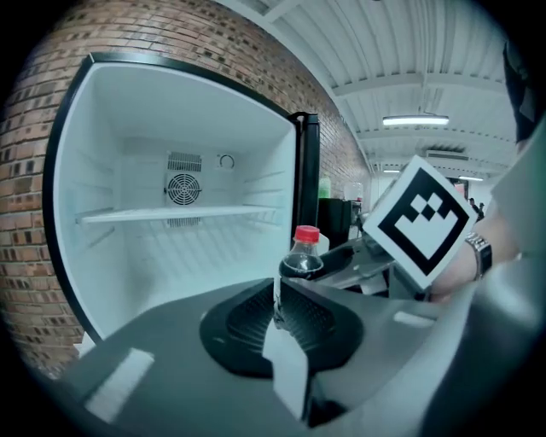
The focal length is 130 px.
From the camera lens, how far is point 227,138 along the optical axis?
29.2cm

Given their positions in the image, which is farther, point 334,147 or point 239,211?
point 334,147

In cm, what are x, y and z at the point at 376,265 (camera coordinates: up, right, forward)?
(-3.7, 7.6, 8.2)

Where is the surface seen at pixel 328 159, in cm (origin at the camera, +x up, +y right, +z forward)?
(65.6, 58.0, 132.8)

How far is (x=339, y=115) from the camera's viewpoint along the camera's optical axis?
1.51 metres

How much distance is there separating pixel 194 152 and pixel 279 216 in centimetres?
28.8

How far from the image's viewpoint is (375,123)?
2.09 metres

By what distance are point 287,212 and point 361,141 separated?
3845 mm

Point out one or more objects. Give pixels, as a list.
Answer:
- ceiling strip lamp (415, 120)

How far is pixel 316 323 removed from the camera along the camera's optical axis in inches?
2.53

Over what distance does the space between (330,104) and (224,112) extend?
1.84m

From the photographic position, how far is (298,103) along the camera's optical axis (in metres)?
0.85

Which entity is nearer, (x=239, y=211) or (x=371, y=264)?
(x=371, y=264)

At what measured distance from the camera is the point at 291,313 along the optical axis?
88mm

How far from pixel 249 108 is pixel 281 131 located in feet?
0.31

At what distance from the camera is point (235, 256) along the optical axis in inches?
16.69

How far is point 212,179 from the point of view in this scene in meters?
0.34

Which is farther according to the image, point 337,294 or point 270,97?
point 270,97
